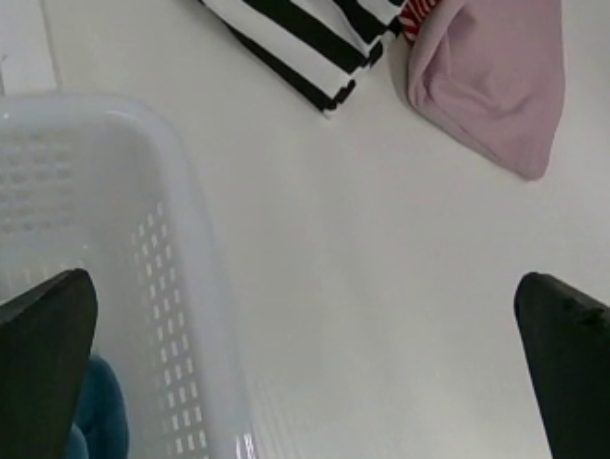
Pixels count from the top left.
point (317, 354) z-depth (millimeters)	425
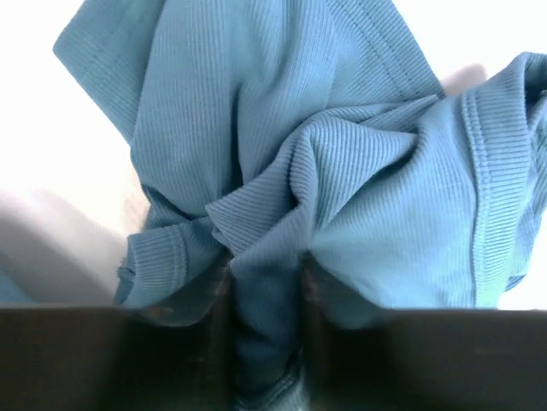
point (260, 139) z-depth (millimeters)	125
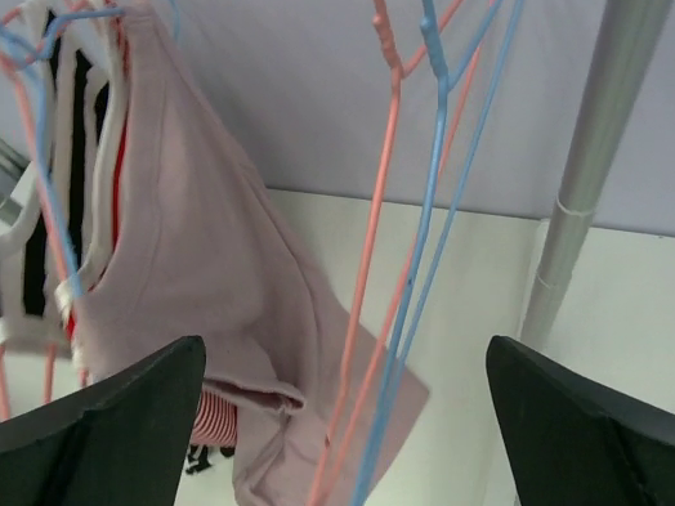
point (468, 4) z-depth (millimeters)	414
